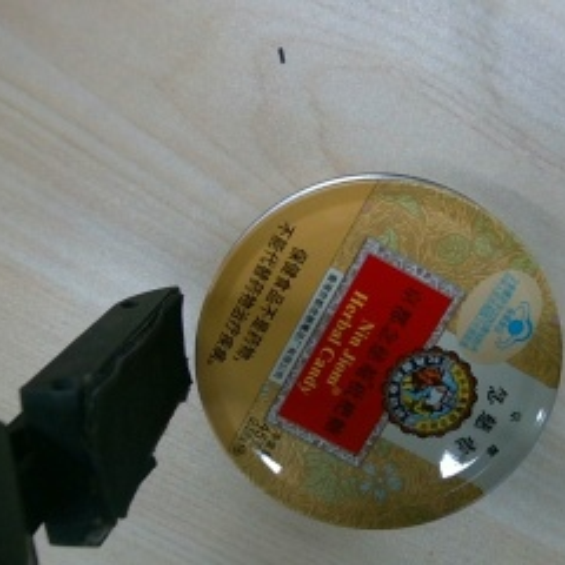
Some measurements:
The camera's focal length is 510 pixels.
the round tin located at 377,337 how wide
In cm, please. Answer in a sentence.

The width of the round tin located at 377,337 is 6.8 cm.

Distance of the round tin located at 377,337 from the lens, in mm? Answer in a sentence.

In this image, the depth of the round tin located at 377,337 is roughly 96 mm.

